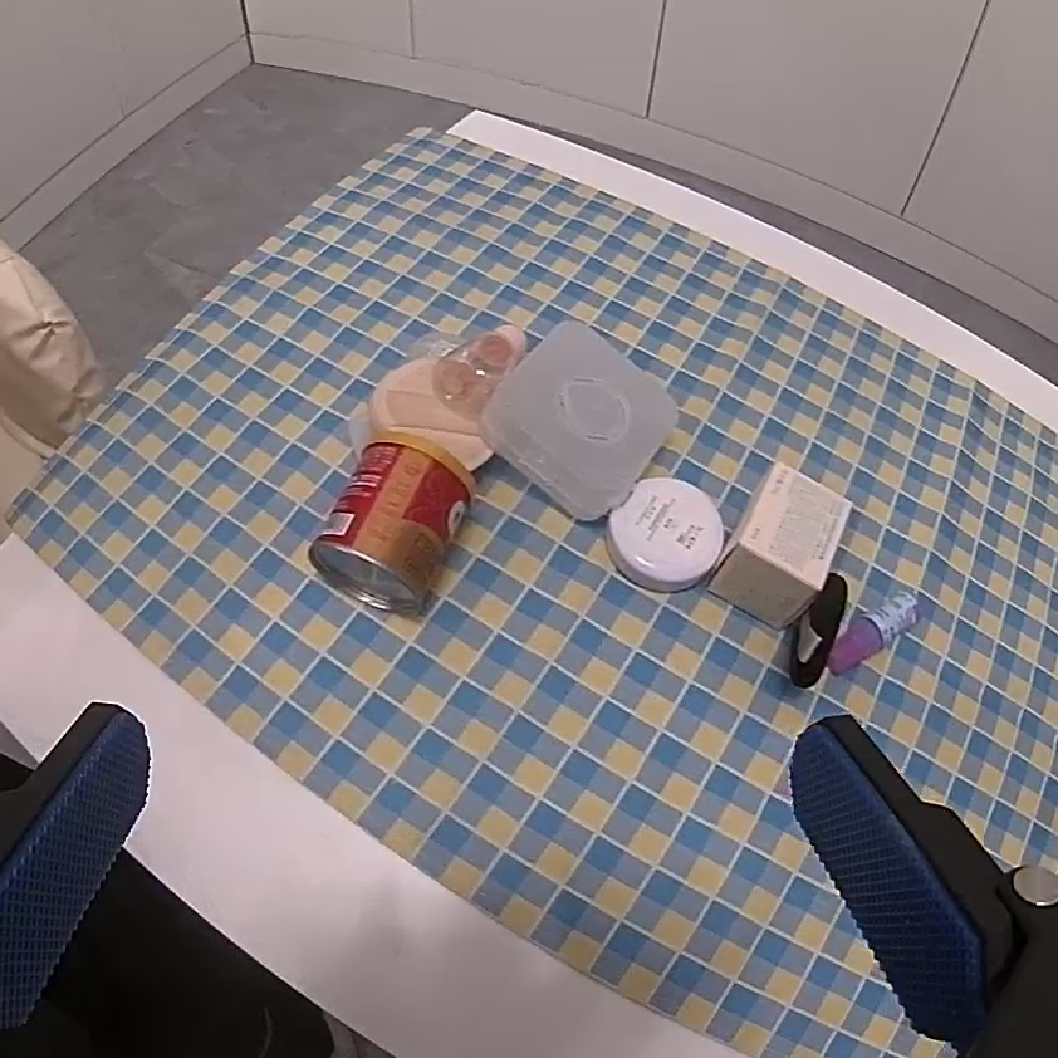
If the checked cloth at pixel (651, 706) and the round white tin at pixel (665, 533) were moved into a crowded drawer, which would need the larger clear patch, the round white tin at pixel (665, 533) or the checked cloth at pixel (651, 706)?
The checked cloth.
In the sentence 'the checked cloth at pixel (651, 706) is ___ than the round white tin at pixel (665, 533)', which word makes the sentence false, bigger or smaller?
Smaller.
